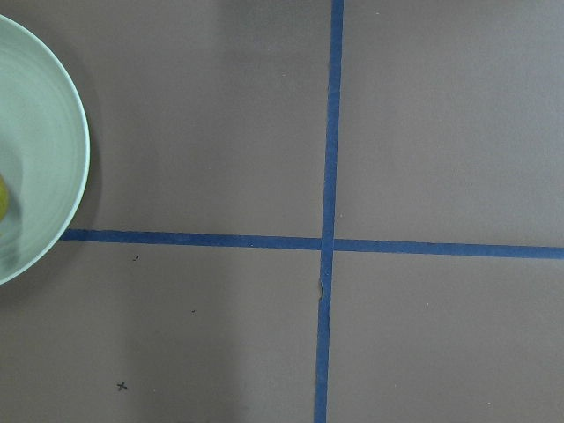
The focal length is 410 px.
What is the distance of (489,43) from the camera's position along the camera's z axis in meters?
0.350

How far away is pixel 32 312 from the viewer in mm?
337

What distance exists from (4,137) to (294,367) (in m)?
0.306

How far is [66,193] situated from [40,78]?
3.72 inches

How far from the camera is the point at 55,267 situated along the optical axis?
13.30 inches

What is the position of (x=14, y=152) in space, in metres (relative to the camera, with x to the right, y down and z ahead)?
(-0.220, -0.047, 0.333)

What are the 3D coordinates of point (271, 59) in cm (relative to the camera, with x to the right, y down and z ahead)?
(-1.0, -12.8, 34.6)

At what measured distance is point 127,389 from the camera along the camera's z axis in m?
0.339

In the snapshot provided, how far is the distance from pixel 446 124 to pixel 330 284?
16.9 cm

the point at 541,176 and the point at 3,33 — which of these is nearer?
the point at 3,33

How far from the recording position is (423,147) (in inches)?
13.69

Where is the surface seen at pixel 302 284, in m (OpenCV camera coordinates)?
(0.017, 0.063, 0.344)

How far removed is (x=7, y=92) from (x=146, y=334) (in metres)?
0.229

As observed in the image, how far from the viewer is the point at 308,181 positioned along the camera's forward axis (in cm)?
34.5

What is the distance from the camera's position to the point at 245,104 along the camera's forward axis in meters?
0.344

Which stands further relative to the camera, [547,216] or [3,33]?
[547,216]

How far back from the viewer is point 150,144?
0.342 meters

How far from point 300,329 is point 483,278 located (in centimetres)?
16.2

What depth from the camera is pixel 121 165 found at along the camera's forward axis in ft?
1.119

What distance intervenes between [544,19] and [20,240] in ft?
1.567
